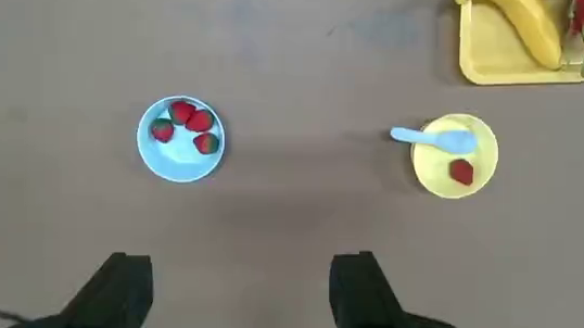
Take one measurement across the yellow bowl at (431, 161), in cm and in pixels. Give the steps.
True size ≈ 11.8 cm
Edges: (411, 156), (497, 156)
Apparent size = 497 − 411 = 86 px
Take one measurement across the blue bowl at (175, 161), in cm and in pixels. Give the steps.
True size ≈ 11.9 cm
Edges: (137, 139), (224, 139)
Apparent size = 224 − 137 = 87 px
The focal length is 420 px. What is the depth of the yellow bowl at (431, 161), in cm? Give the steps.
Depth = focal length × true size / apparent size = 420 × 11.8 / 86 = 57.6 cm
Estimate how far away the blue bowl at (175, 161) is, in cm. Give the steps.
Depth = focal length × true size / apparent size = 420 × 11.9 / 87 = 57.4 cm
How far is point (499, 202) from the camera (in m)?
0.640
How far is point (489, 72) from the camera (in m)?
0.606
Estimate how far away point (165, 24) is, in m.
0.597
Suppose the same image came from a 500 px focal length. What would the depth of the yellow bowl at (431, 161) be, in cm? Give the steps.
Depth = focal length × true size / apparent size = 500 × 11.8 / 86 = 68.6 cm
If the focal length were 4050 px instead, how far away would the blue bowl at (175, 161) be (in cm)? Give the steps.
Depth = focal length × true size / apparent size = 4050 × 11.9 / 87 = 554.0 cm
